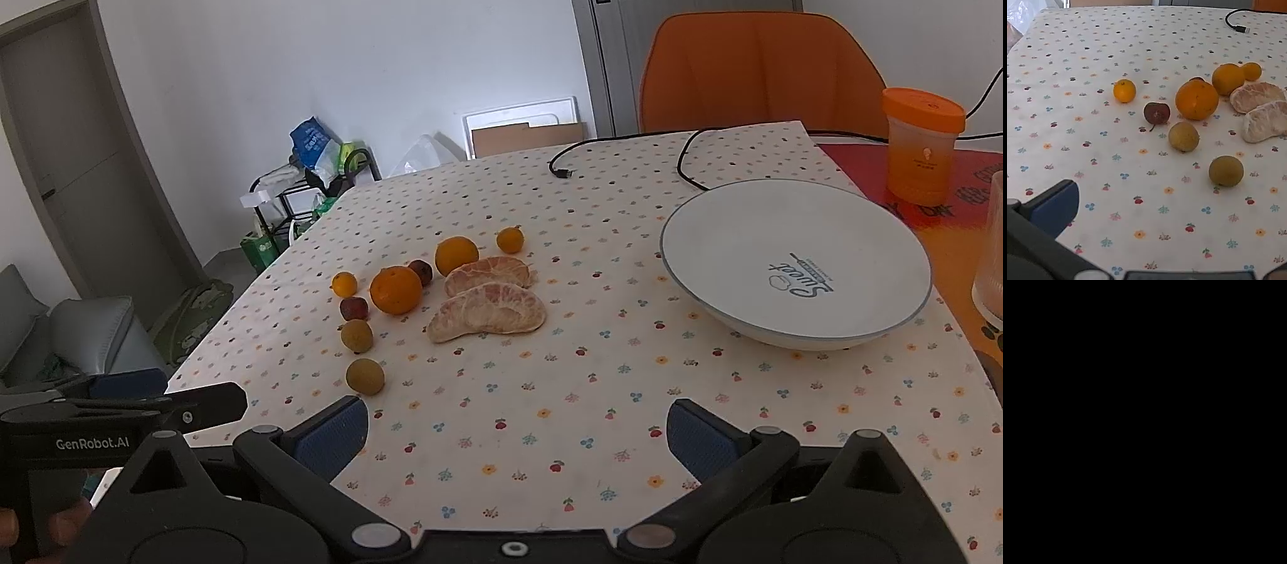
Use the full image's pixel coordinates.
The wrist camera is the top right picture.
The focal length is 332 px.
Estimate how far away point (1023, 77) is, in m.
0.37
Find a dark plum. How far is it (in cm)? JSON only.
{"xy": [1156, 112], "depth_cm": 32.0}
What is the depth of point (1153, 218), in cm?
23.7
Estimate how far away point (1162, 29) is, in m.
0.53
